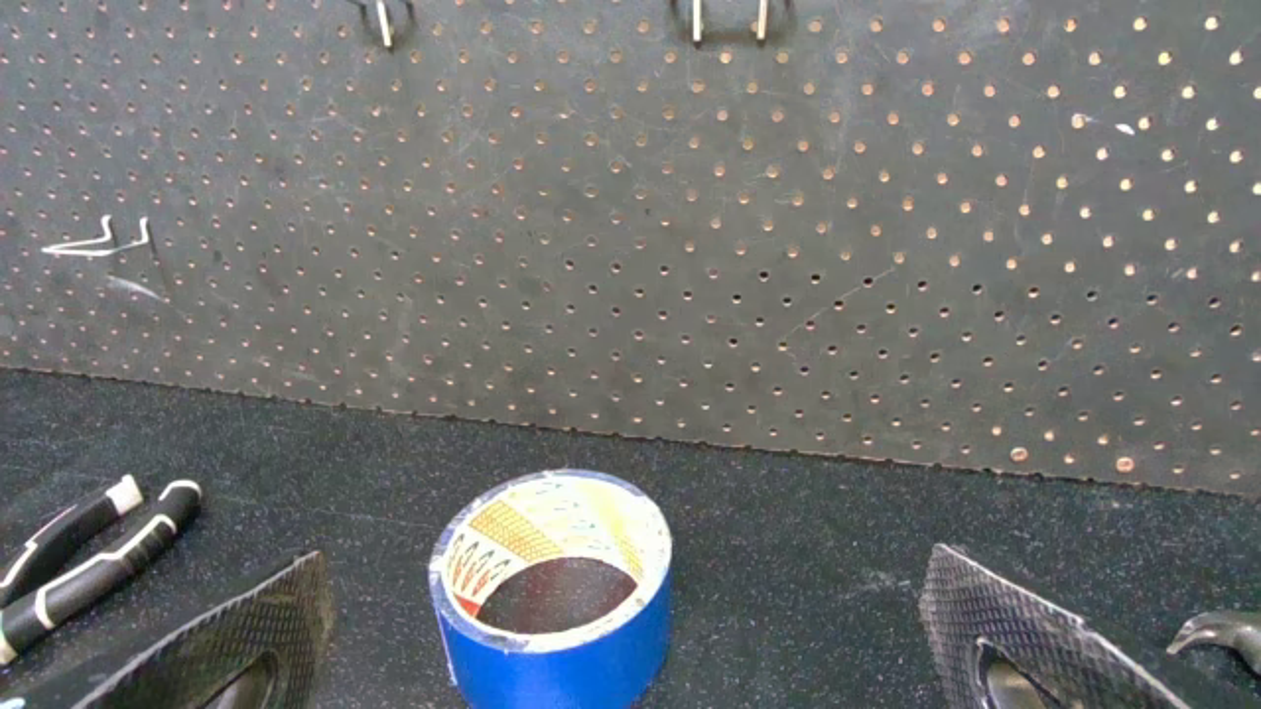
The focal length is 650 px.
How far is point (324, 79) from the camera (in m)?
0.34
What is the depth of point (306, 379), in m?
0.43
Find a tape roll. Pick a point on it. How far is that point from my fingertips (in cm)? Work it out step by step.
Where the fingertips would meet: at (633, 552), depth ≈ 9.8 cm
Tape roll: at (548, 564), depth ≈ 29.2 cm
Forward = object depth − fingertip depth = 29.2 − 9.8 = 19.4 cm
Right of the fingertips ≈ -3.8 cm
Down from the fingertips ≈ 6.3 cm
Distance = √(forward² + right² + down²) = √(19.4² + (-3.8)² + 6.3²) = 20.7 cm
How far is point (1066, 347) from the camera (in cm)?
32.3
